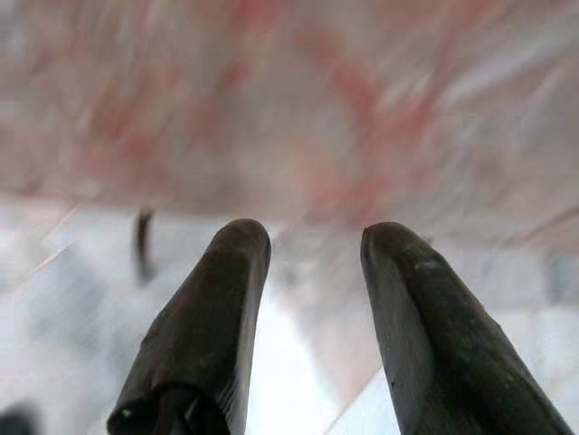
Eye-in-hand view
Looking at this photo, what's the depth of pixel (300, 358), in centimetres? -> 67.0 cm
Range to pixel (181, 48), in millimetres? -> 200 mm
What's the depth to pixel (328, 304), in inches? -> 27.7 in
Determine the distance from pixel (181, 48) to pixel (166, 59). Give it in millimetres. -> 13 mm
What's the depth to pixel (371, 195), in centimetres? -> 35.4 cm
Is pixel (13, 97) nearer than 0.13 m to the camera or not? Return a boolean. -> false
